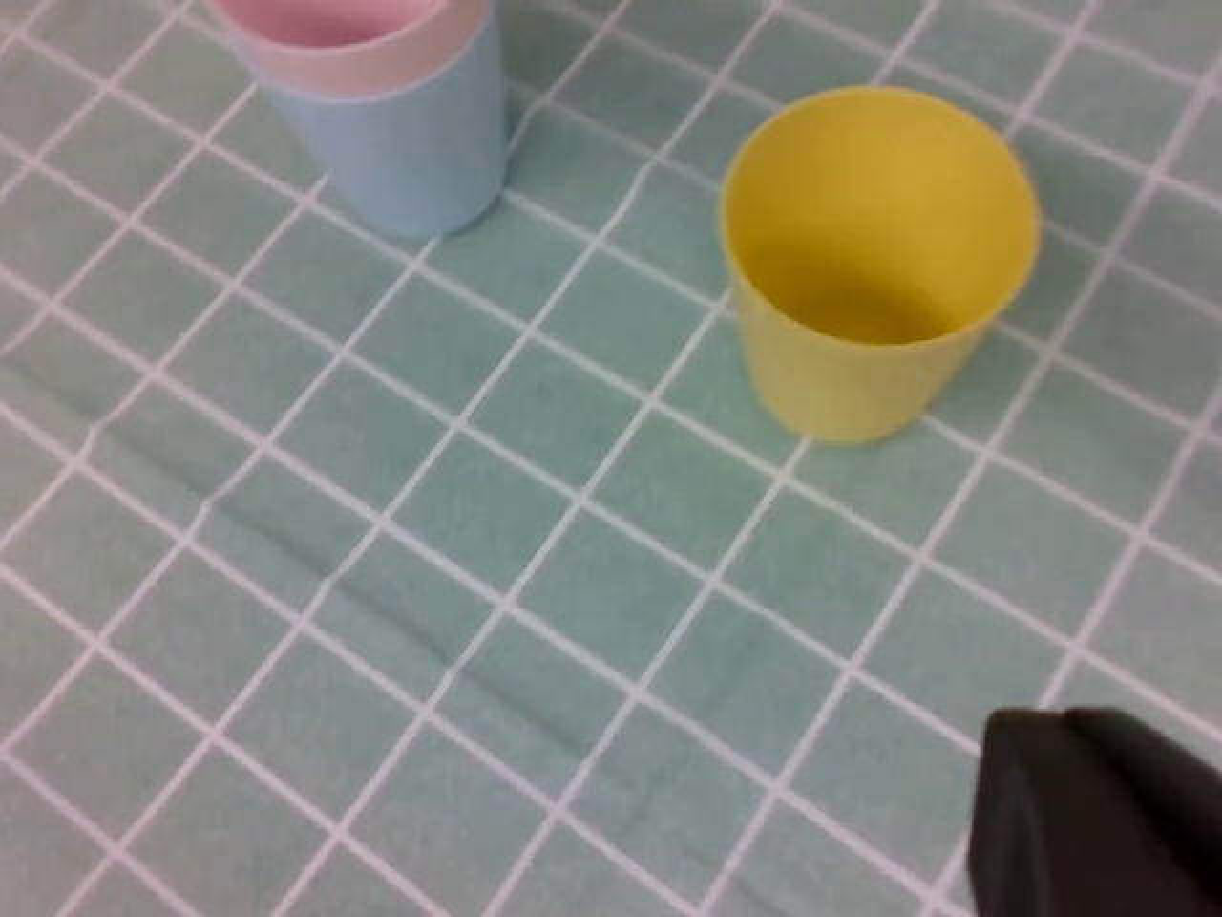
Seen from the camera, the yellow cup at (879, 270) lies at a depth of 14 inches.
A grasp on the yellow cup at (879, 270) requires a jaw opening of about 3 inches.
